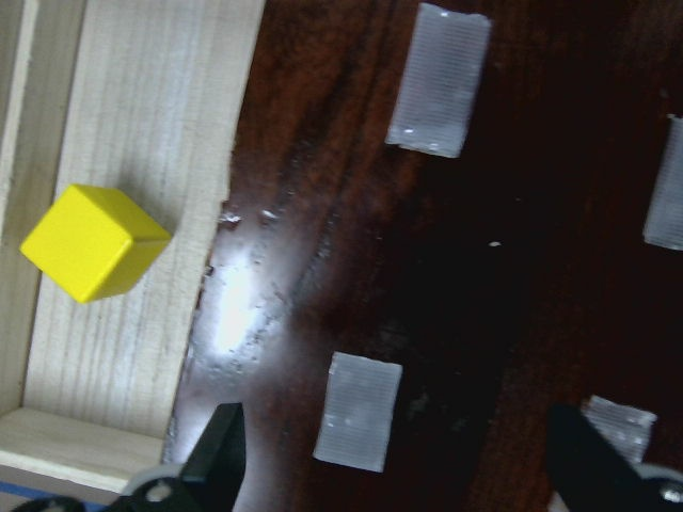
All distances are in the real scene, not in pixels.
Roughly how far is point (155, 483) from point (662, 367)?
220 millimetres

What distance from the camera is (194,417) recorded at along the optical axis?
0.231 meters

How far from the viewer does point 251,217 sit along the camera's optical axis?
22.2 cm

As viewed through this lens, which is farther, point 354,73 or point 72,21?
point 72,21

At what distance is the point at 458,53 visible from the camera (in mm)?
213

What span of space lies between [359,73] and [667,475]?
0.225 meters

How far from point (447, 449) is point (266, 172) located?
0.151 metres

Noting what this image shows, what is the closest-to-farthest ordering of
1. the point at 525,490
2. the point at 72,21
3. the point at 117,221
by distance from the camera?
the point at 525,490 → the point at 117,221 → the point at 72,21

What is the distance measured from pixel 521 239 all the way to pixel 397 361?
3.05 inches

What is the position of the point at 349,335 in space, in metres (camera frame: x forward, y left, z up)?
(0.226, 0.000, -0.036)

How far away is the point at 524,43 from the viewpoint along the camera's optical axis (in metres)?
0.212

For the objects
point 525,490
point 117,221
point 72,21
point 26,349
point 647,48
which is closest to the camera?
point 647,48

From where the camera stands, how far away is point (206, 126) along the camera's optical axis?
0.306 m

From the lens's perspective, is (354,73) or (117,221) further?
(117,221)

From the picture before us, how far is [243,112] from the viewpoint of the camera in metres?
0.218

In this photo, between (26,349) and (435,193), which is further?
(26,349)

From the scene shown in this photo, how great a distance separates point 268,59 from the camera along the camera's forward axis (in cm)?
21.5

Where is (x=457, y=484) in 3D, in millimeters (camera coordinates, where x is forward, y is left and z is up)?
(231, -49, -106)

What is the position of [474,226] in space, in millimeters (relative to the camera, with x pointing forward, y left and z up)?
(221, -55, 13)

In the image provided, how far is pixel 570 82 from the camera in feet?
0.700

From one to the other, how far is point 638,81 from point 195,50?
240 millimetres

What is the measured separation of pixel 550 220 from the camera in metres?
0.220

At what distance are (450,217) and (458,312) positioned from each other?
0.043m
